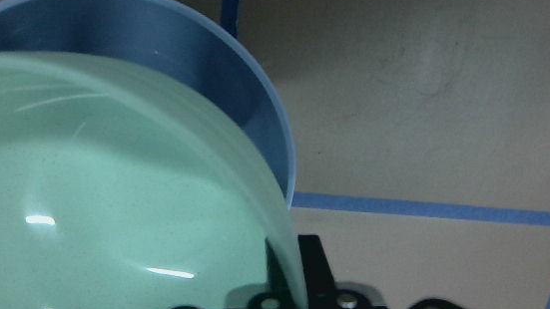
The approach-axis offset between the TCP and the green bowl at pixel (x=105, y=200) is 3.0 cm.
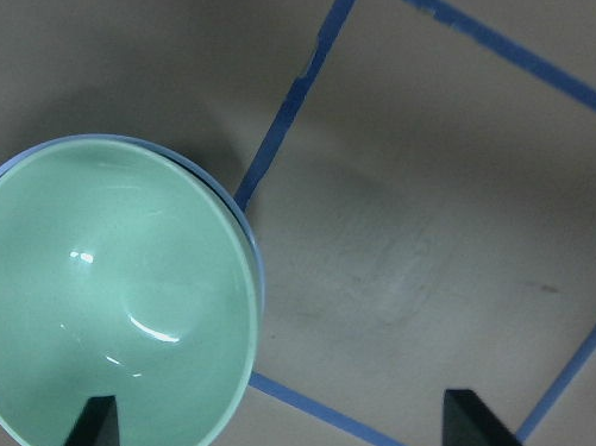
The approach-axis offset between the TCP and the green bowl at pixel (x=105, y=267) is 16.6 cm.
